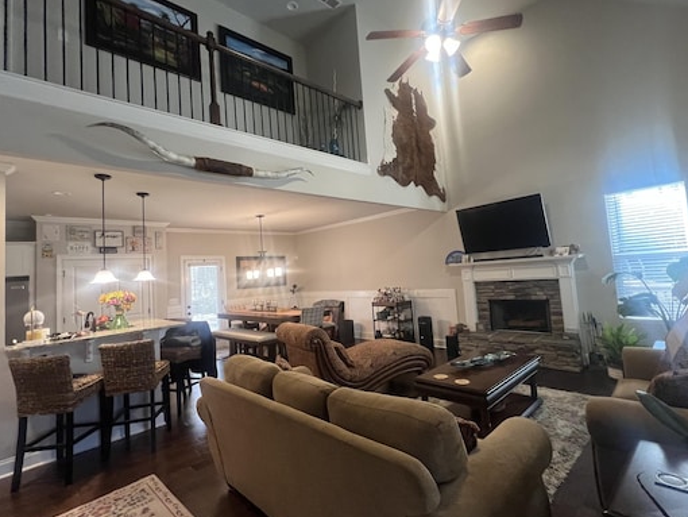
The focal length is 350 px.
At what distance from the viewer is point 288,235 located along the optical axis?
9.07 m

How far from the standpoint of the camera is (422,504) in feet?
4.15

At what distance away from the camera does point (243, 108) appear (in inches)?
206

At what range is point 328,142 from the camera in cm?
572

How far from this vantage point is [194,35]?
11.1 ft

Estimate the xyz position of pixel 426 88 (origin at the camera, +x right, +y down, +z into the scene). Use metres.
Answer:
(1.56, -3.17, 6.41)

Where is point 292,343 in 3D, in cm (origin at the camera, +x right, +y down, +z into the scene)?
(-55, 91, 386)

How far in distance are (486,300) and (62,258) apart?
678 centimetres

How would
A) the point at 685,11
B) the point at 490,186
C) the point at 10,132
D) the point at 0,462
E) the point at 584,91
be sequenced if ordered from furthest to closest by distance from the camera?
the point at 490,186, the point at 584,91, the point at 685,11, the point at 0,462, the point at 10,132

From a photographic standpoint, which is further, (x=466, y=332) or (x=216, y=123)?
(x=466, y=332)

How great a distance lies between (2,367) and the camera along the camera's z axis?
3031 mm

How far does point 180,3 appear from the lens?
15.8ft

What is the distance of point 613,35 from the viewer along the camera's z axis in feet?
15.2

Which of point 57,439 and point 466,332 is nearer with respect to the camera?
point 57,439

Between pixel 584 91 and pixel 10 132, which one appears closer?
pixel 10 132

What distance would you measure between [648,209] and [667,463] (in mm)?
4160

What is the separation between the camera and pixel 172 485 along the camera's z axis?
2.72 metres

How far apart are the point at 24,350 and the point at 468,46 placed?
7.39 meters

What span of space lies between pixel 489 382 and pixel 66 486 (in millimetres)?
3407

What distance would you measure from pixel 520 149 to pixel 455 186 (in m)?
1.22

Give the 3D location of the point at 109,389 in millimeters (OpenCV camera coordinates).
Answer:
(-2050, 1143, 3206)

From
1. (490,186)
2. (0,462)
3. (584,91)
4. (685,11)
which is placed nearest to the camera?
(0,462)

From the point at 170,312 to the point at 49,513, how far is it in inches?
183
